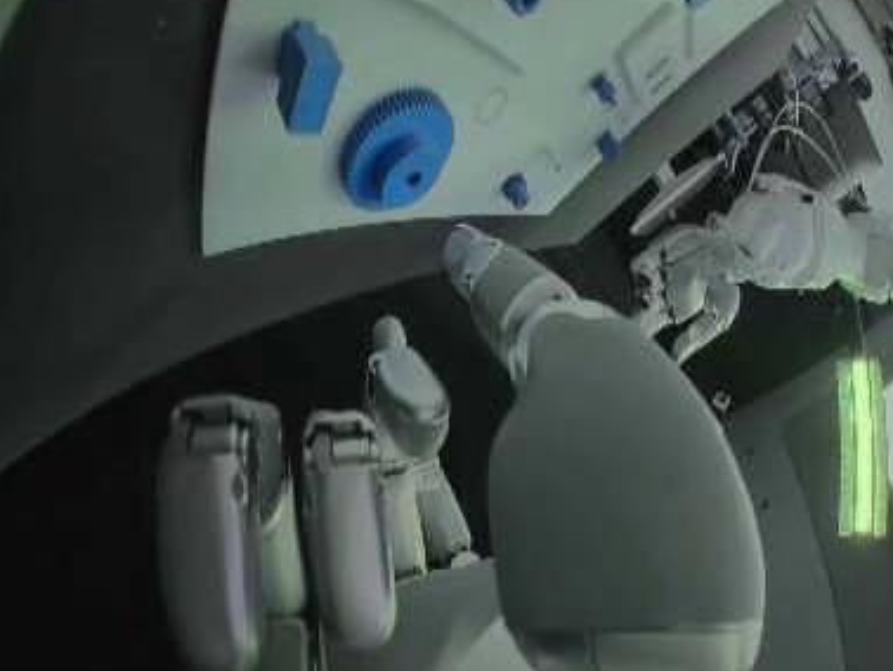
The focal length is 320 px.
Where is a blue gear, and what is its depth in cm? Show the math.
Position in the image: (400, 145)
Opposite edges: (351, 197), (443, 105)
Span in pixels = √((443 - 351)² + (197 - 105)²) = 130 px
Real span ≈ 5.8 cm
Depth = focal length × real span / span in pixels = 320 × 5.8 / 130 = 14.3 cm
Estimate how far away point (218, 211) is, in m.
0.105
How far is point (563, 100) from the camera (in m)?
0.197
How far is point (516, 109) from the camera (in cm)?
18.0
